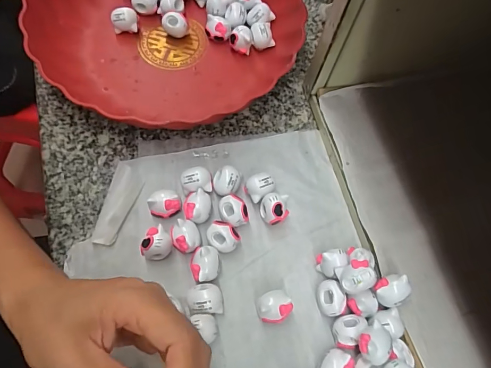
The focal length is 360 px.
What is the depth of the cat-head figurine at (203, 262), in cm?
26.9
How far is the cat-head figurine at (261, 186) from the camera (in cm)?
29.4
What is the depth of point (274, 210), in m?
0.277
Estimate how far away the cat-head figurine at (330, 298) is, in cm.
26.8
